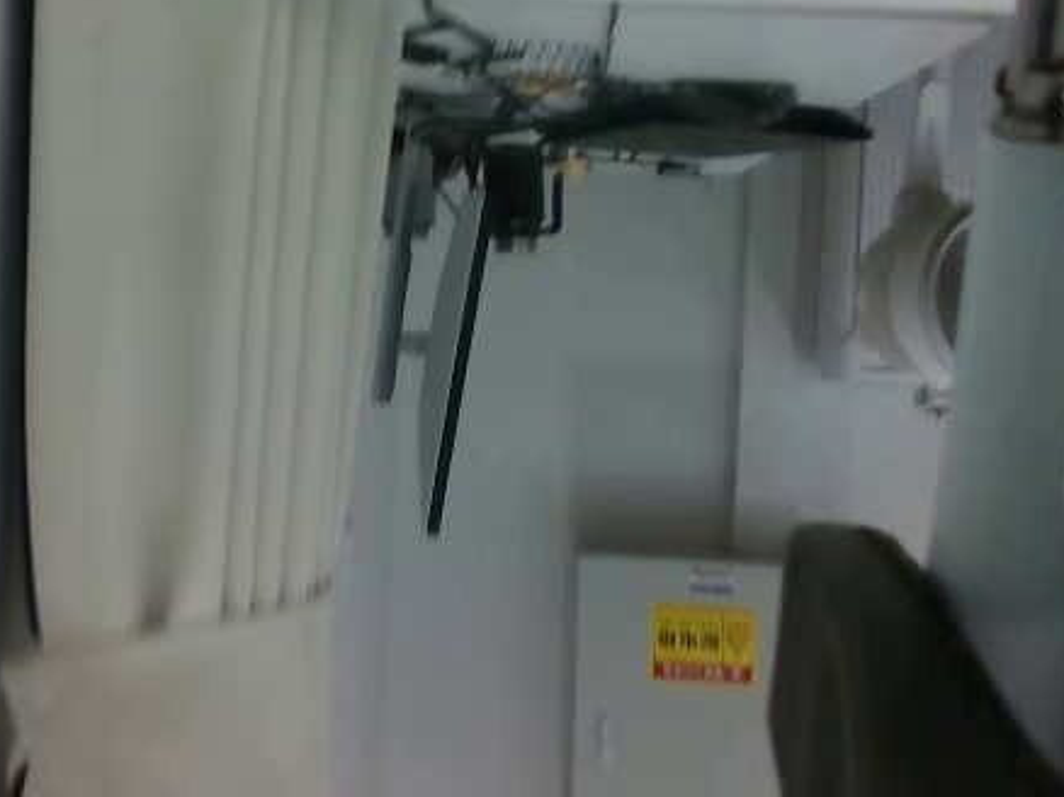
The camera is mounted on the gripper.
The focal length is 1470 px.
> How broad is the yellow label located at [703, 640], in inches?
I'd put it at 6.5 inches.
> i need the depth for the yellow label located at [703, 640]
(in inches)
It's about 94.3 inches away.
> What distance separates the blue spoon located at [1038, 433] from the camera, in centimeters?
Roughly 11.3 centimeters.
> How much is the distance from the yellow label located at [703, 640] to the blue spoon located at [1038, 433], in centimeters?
Approximately 241.9 centimeters.
